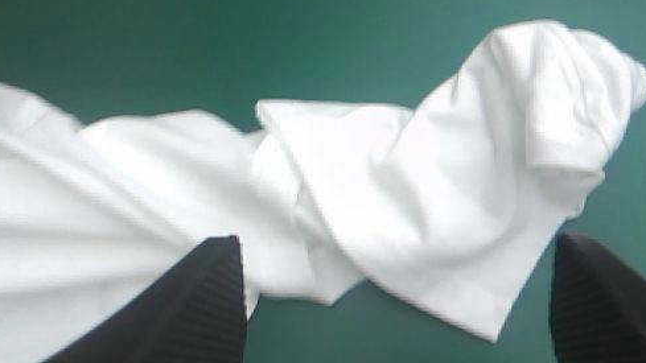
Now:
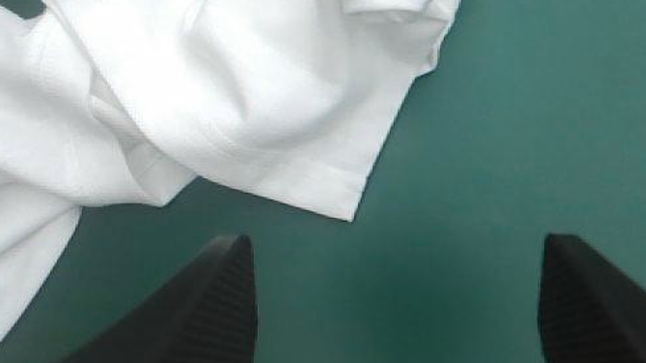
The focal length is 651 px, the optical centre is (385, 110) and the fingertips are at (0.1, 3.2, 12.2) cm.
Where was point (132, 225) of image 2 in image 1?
[298, 319]
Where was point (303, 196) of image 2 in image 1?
[456, 312]
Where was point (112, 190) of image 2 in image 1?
[294, 285]
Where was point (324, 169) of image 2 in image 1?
[477, 291]
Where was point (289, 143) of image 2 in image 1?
[454, 264]
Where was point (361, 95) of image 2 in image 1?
[516, 231]
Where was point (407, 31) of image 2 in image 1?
[568, 182]
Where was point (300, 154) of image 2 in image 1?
[458, 274]
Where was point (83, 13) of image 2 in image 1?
[298, 138]
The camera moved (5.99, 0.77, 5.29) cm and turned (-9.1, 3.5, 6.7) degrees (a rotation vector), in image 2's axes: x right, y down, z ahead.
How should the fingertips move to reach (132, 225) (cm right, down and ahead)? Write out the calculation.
In image 1: (298, 319)
Lens distortion: small
Without the rotation = (298, 319) rotated by (9.1, -3.5, -6.7) degrees = (280, 222)
Shift in x = 280 - 132 = 148 px
Pixels from centre = 280 - 385 = -105 px
Depth = (focal length × move right - pixels from centre × move ahead) / shift = (651 × 5.99 - (-105) × 5.29) / 148 = (3899.49 - (-555.45)) / 148 = 4454.94 / 148 = 30.1 cm
Right of the camera = (x - centre x) × depth / focal length = (132 - 385) × 30.1 / 651 = -11.7 cm
Down from the camera = (y - centre y) × depth / focal length = (225 - 110) × 30.1 / 651 = 5.3 cm
From the fingertips = (right, down, depth) - fingertips = (-11.7, 5.3, 30.1) - (0.1, 3.2, 12.2) = (-11.8, 2.1, 17.9) cm
Would closing now pinch that exact spot? no
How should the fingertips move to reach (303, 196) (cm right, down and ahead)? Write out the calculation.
In image 1: (456, 312)
Lens distortion: small
Without the rotation = (456, 312) rotated by (9.1, -3.5, -6.7) degrees = (430, 196)
Shift in x = 430 - 303 = 127 px
Pixels from centre = 430 - 385 = 45 px
Depth = (focal length × move right - pixels from centre × move ahead) / shift = (651 × 5.99 - 45 × 5.29) / 127 = (3899.49 - 238.05) / 127 = 3661.44 / 127 = 28.8 cm
Right of the camera = (x - centre x) × depth / focal length = (303 - 385) × 28.8 / 651 = -3.6 cm
Down from the camera = (y - centre y) × depth / focal length = (196 - 110) × 28.8 / 651 = 3.8 cm
From the fingertips = (right, down, depth) - fingertips = (-3.6, 3.8, 28.8) - (0.1, 3.2, 12.2) = (-3.7, 0.6, 16.6) cm
Would closing now pinch that exact spot? no
